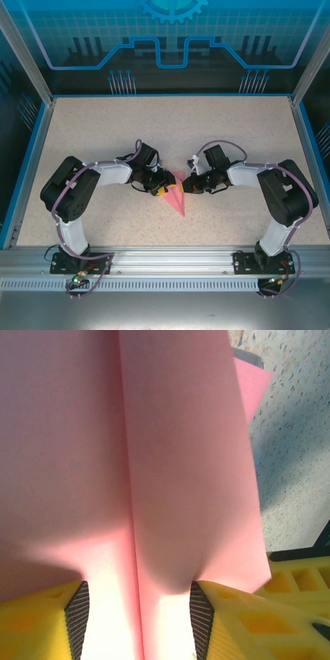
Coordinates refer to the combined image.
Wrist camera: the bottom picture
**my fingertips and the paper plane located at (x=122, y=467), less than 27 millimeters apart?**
no

